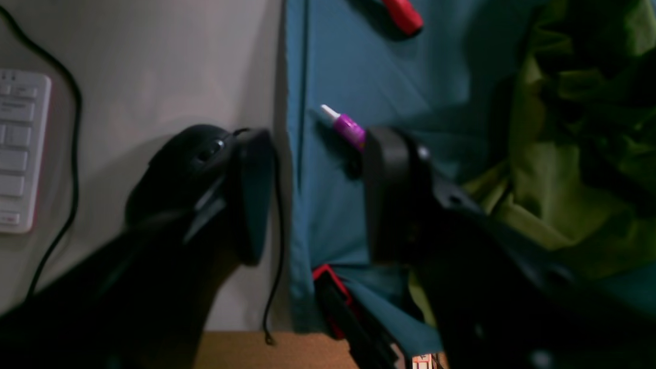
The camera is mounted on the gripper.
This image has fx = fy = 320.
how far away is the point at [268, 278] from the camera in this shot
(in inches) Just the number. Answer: 10.3
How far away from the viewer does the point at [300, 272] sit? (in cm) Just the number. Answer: 24.1
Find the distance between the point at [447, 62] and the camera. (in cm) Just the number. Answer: 30.3
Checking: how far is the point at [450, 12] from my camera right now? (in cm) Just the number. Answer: 31.0
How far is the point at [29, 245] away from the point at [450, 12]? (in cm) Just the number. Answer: 42.5
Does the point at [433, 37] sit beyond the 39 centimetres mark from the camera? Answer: Nope.
